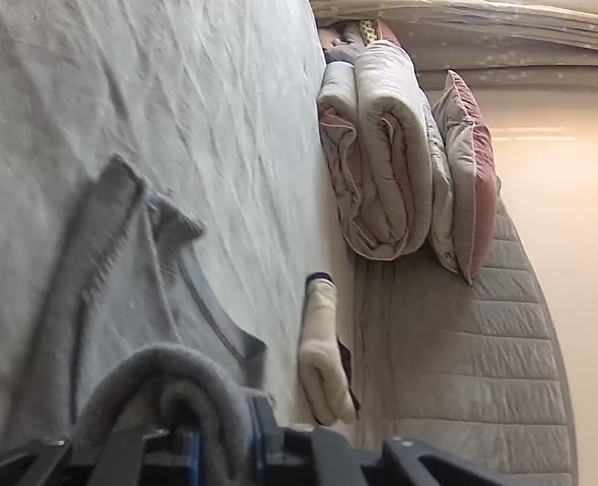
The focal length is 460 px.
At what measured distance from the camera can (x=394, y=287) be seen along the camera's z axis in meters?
1.348

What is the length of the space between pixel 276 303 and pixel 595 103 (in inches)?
107.06

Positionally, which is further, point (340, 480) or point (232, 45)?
point (232, 45)

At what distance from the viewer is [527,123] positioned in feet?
7.192

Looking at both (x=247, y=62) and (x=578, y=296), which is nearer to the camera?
(x=247, y=62)

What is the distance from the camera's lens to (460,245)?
4.391ft

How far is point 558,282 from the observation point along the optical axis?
57.49 inches

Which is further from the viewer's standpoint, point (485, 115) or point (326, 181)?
point (485, 115)

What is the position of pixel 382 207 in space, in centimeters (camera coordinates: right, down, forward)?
(23.0, -10.0, 124.8)

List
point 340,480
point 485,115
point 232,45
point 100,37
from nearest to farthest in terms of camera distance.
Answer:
point 340,480
point 100,37
point 232,45
point 485,115

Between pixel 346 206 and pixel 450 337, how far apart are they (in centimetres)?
46.8

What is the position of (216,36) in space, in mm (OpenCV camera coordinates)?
(-74, -204, 413)

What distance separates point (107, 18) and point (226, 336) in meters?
0.241

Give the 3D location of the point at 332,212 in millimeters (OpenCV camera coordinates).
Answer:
(81, -72, 1102)

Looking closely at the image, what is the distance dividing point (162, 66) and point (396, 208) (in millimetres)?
1013

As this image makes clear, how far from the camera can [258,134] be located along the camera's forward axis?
1.728ft

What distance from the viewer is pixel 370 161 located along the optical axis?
1162mm

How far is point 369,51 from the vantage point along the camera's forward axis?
4.535 feet

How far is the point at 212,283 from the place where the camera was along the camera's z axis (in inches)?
13.58

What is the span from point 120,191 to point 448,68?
2619 millimetres

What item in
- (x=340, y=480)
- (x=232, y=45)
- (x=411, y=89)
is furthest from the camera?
(x=411, y=89)

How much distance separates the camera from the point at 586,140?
79.77 inches

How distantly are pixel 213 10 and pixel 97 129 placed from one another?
0.279 m
